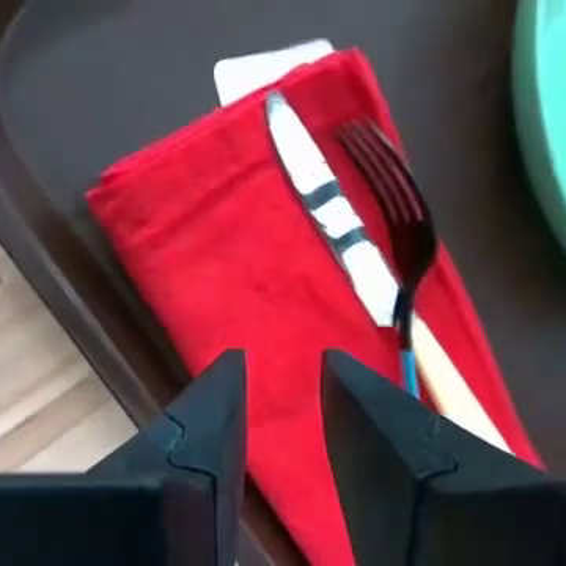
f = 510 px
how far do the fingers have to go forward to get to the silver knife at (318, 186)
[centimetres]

10.5cm from the fingertips.

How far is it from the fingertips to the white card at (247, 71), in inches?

Something like 5.6in.

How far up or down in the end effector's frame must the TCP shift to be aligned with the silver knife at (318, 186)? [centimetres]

It's 2.4cm up in the gripper's frame.

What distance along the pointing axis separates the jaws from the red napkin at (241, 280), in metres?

0.087m from the fingertips.

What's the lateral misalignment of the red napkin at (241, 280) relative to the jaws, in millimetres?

Something like 11mm left.

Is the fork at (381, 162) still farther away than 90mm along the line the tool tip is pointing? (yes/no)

yes

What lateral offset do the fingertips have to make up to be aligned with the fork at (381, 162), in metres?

0.046m right or so.

